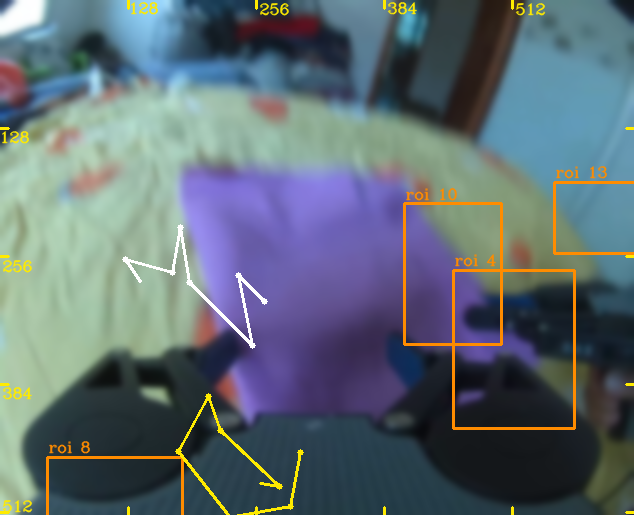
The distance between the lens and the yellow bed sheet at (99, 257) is 0.219 m.
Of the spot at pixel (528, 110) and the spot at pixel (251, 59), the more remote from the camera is the spot at pixel (251, 59).
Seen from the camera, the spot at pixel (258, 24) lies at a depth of 1.353 m.
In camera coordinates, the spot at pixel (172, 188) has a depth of 0.292 m.
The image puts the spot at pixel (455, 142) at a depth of 0.622 m.
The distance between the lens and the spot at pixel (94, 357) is 0.163 m.
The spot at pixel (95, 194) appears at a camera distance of 0.271 m.
